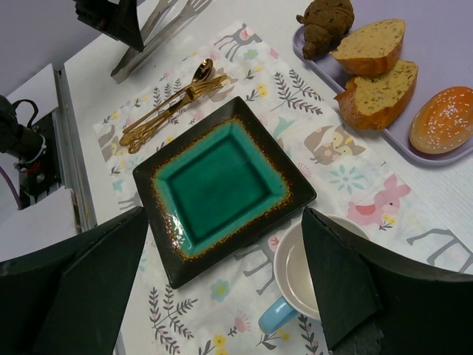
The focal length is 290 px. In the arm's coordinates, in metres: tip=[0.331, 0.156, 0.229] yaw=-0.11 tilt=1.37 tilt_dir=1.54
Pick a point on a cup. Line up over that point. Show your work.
Cup: at (293, 277)
Where the gripper would land: (274, 258)
Offset right in the image ≈ 0.014 m
Offset up in the image ≈ -0.015 m
Image right, in the arm's axes = (cos(yaw), sin(yaw)) = (cos(-0.11), sin(-0.11)) = (0.994, -0.110)
Image up, in the arm's axes = (-sin(yaw), cos(yaw)) = (0.110, 0.994)
Move = offset right × image right + offset up × image up = 0.014 × (0.994, -0.110) + (-0.015) × (0.110, 0.994) = (0.012, -0.016) m
New position = tip + move = (0.331, 0.156) + (0.012, -0.016) = (0.343, 0.140) m
Distance to move = √(0.012² + (-0.016)²) = 0.02000 m
Lined up before the move (within 0.02 m)? 0.02000 ≥ 0.02, so no
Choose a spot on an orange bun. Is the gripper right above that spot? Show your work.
Orange bun: at (442, 125)
Where the gripper would land: (274, 258)
Offset right in the image ≈ 0.170 m
Offset up in the image ≈ 0.134 m
Image right, in the arm's axes = (cos(yaw), sin(yaw)) = (cos(-0.11), sin(-0.11)) = (0.994, -0.110)
Image up, in the arm's axes = (-sin(yaw), cos(yaw)) = (0.110, 0.994)
Move = offset right × image right + offset up × image up = 0.170 × (0.994, -0.110) + 0.134 × (0.110, 0.994) = (0.184, 0.114) m
New position = tip + move = (0.331, 0.156) + (0.184, 0.114) = (0.515, 0.270) m
Distance to move = √(0.184² + 0.114²) = 0.216 m
Lined up (within 0.02 m)? 0.216 ≥ 0.02, so no
